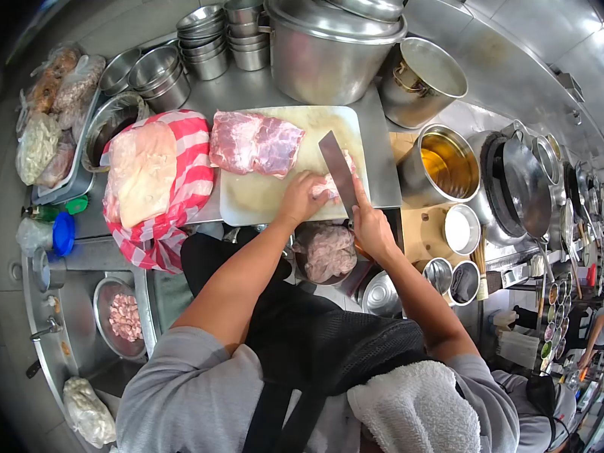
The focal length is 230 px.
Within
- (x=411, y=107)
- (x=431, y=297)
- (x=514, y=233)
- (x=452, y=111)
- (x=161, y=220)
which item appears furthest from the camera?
(x=452, y=111)

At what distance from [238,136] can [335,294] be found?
1.15m

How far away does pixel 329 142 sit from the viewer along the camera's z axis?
0.51 meters

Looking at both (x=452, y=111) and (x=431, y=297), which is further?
(x=452, y=111)

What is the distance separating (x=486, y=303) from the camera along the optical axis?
4.156 feet

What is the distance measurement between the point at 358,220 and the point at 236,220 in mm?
301

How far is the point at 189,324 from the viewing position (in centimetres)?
26.0

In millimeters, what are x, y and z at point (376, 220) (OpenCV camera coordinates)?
(146, -12, 440)

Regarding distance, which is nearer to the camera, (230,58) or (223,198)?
(223,198)

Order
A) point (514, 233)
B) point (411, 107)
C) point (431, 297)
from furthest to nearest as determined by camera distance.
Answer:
1. point (514, 233)
2. point (411, 107)
3. point (431, 297)

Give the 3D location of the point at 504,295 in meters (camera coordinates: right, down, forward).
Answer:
(1.644, 0.568, 1.298)

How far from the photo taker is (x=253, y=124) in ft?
1.88

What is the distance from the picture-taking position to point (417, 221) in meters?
0.71

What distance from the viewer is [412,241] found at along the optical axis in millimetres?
696

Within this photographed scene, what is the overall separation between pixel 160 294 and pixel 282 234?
520 millimetres

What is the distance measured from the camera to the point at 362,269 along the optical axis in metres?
1.16

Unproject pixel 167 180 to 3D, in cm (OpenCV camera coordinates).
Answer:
(-34.0, -11.6, 50.8)

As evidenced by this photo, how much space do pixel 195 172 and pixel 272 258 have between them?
313 millimetres

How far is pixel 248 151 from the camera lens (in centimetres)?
55.9

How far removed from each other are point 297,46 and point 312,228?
2.295 feet

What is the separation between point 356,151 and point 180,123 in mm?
478

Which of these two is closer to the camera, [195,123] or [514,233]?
[195,123]

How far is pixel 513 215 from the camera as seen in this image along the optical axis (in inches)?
26.35
